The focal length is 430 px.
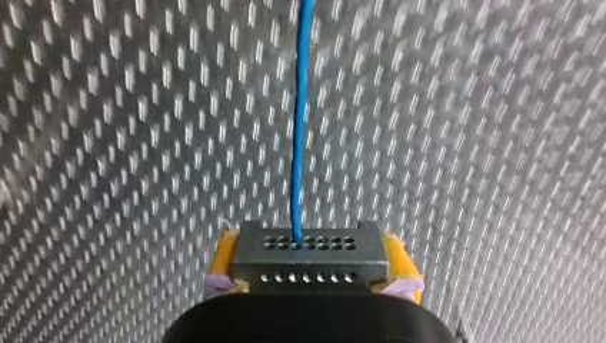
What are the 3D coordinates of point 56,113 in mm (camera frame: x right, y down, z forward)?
(-138, -39, 240)

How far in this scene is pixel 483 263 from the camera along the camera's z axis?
349 millimetres

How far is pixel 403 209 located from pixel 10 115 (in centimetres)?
24.8

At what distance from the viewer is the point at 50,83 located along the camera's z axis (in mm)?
227

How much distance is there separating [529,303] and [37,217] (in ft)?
1.351

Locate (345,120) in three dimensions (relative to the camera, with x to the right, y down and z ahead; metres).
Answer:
(0.023, -0.036, 0.248)

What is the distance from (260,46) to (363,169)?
0.103m

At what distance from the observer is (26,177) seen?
0.898 ft

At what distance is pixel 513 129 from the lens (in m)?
0.254

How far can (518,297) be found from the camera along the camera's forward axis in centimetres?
38.8

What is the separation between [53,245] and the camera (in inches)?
12.68

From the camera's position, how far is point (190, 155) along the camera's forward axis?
26.3 centimetres

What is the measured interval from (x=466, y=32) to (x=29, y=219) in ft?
0.992

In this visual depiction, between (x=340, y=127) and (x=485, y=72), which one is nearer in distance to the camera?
(x=485, y=72)

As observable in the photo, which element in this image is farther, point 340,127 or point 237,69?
point 340,127

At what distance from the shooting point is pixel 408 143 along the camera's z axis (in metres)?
0.260

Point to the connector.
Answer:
(312, 253)

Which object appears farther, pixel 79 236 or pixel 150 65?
pixel 79 236
